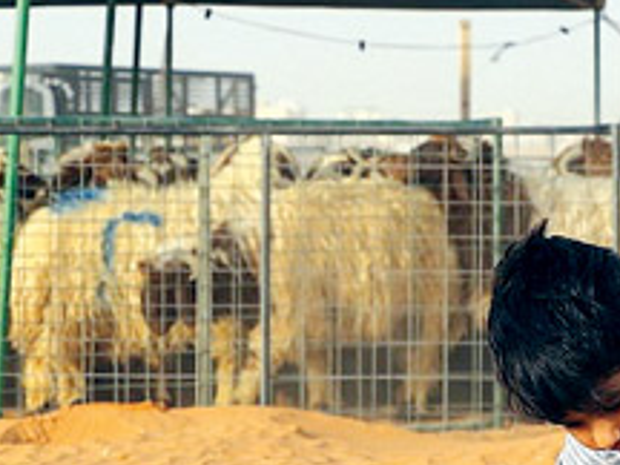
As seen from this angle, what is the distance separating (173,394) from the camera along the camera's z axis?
10.5 m

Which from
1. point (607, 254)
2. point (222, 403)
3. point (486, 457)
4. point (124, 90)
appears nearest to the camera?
point (607, 254)

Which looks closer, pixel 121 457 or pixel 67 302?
pixel 121 457

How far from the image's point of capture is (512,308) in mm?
3369

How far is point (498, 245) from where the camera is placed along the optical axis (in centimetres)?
1018

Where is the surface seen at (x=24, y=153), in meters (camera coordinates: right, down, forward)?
(-1.91, -0.53, 11.64)

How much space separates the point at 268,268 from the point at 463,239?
5.53ft

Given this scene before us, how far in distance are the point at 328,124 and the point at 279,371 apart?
1839 millimetres

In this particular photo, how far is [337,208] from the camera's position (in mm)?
10818

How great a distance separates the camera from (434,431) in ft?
32.9

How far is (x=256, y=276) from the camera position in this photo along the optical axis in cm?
1044

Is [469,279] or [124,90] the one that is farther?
[124,90]

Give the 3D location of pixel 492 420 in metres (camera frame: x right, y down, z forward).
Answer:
(1.07, 1.11, 10.24)

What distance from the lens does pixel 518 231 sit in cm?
1089

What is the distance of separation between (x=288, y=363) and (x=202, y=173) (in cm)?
133

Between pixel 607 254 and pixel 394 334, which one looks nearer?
pixel 607 254

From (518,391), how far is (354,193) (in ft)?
24.9

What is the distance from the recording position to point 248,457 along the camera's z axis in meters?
7.94

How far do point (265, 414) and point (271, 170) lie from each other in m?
1.71

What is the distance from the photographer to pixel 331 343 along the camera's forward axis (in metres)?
10.5

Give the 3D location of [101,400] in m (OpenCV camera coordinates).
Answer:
(-1.28, 1.03, 10.64)

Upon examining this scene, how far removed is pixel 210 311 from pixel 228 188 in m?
0.97

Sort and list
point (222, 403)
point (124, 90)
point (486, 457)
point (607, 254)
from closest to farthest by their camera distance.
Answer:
point (607, 254)
point (486, 457)
point (222, 403)
point (124, 90)
